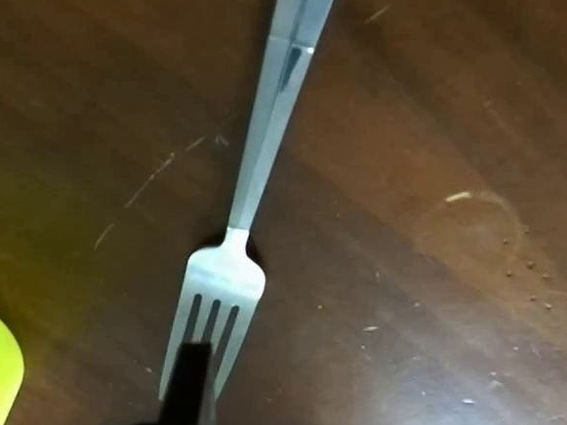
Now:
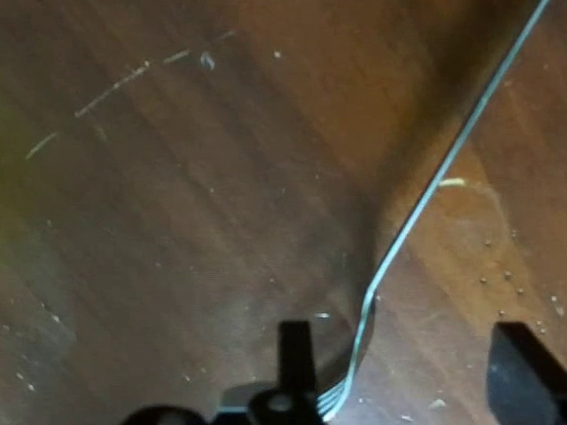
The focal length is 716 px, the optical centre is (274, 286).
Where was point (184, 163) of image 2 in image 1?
[222, 226]
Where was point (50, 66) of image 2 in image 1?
[95, 172]
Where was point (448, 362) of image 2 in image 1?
[494, 348]
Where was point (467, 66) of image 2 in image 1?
[447, 97]
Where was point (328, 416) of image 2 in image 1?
[398, 411]
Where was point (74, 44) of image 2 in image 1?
[110, 151]
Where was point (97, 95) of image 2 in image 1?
[137, 186]
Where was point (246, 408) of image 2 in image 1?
on the gripper
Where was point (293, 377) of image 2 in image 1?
on the gripper
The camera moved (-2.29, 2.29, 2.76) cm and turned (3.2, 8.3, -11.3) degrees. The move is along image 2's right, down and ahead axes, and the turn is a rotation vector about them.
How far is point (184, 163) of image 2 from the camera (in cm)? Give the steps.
Same point in image 1: (222, 226)
Lens distortion: small
Without the rotation = (222, 226) rotated by (-3.2, -8.3, 11.3) degrees = (126, 246)
Parallax in y = 246 - 163 = 83 px
Pixels from centre = 246 - 286 = -40 px
Depth = (focal length * move down - pixels from centre * move ahead) / parallax = (716 * 2.29 - (-40) * 2.76) / 83 = (1639.64 - (-110.4)) / 83 = 1750.04 / 83 = 21.1 cm
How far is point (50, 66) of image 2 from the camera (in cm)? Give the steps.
Same point in image 1: (95, 172)
Lens distortion: small
Without the rotation = (95, 172) rotated by (-3.2, -8.3, 11.3) degrees = (6, 164)
Parallax in y = 164 - 66 = 98 px
Pixels from centre = 164 - 286 = -122 px
Depth = (focal length * move down - pixels from centre * move ahead) / parallax = (716 * 2.29 - (-122) * 2.76) / 98 = (1639.64 - (-336.72)) / 98 = 1976.36 / 98 = 20.2 cm
